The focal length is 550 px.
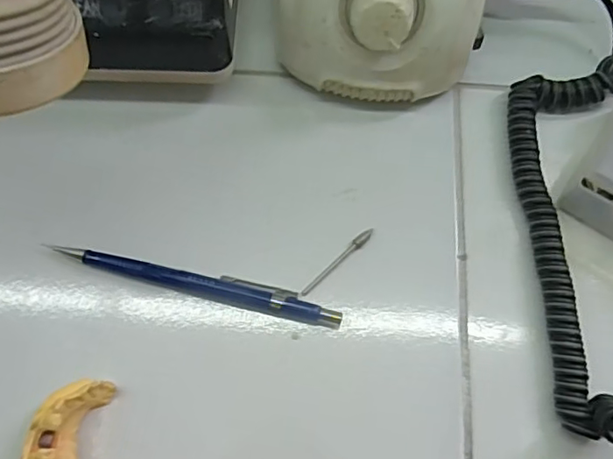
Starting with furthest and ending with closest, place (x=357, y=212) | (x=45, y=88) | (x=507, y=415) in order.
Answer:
(x=357, y=212), (x=507, y=415), (x=45, y=88)

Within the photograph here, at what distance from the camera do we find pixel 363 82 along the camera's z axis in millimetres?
266

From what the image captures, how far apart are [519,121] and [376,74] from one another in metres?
0.078

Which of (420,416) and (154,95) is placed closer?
(420,416)

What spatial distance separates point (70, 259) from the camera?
0.257 meters

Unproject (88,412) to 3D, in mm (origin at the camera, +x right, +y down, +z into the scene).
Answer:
(-93, 78, 232)

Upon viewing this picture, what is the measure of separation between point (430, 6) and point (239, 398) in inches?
7.60

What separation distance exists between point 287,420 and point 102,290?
0.104 m

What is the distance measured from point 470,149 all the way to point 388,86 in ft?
0.180

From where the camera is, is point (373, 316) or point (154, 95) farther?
point (154, 95)

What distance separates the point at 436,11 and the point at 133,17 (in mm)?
134

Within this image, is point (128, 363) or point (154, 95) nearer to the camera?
point (128, 363)

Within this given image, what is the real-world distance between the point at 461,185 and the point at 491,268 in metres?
0.045

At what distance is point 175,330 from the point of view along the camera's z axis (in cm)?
24.8

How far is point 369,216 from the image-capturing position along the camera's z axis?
0.269 m

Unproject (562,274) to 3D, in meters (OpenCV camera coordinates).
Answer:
(0.116, 0.020, 0.248)

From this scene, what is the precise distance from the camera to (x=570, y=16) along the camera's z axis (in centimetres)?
30.8

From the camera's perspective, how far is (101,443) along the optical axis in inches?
8.97

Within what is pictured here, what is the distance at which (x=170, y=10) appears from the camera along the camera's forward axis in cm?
23.7

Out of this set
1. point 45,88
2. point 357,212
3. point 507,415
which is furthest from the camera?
point 357,212

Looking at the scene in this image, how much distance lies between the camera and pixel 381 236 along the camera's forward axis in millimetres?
266

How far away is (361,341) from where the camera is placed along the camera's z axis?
0.248m

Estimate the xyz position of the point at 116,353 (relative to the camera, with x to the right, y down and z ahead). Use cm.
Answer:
(-8.5, 5.5, 24.2)
